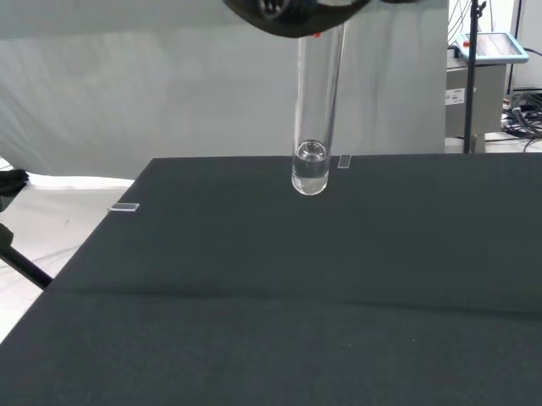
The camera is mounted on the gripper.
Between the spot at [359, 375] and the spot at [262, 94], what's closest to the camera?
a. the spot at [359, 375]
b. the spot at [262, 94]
a
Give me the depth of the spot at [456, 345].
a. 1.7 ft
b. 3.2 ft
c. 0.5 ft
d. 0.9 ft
a
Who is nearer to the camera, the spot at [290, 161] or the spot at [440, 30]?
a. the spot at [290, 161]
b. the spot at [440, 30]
a
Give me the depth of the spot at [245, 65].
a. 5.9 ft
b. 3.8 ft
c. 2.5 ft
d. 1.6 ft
a
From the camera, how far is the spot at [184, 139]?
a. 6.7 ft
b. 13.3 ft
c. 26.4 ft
a
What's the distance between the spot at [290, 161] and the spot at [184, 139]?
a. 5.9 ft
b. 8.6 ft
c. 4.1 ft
c
